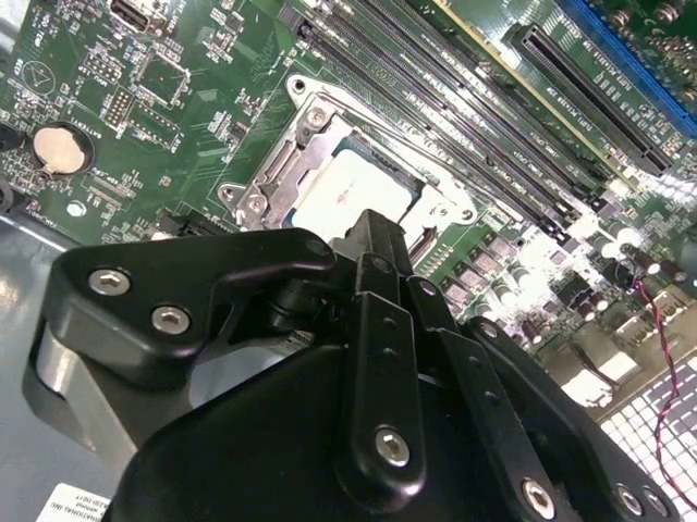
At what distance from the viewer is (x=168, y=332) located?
0.223 ft

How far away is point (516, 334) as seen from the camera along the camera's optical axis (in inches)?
9.34

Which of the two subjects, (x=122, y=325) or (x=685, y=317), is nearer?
(x=122, y=325)

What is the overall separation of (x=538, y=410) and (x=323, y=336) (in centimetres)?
5.3

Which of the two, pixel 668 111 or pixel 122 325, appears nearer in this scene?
pixel 122 325

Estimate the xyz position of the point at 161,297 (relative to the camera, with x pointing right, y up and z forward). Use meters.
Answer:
(-0.032, -0.007, 0.073)

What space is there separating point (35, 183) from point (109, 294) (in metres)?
0.16

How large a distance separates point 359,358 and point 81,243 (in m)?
0.18

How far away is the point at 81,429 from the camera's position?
75 mm

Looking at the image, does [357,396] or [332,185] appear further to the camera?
[332,185]

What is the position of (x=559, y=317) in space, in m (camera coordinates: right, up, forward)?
(0.116, -0.032, 0.234)

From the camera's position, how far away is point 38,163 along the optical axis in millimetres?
182

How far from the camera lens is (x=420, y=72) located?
6.81 inches

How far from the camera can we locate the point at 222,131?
0.18m

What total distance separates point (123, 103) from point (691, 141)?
0.25 m

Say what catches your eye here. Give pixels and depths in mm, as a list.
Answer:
- cpu (351, 183): 187 mm

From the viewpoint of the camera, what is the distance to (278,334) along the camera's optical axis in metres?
0.11

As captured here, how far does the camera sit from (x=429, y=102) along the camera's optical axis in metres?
0.18
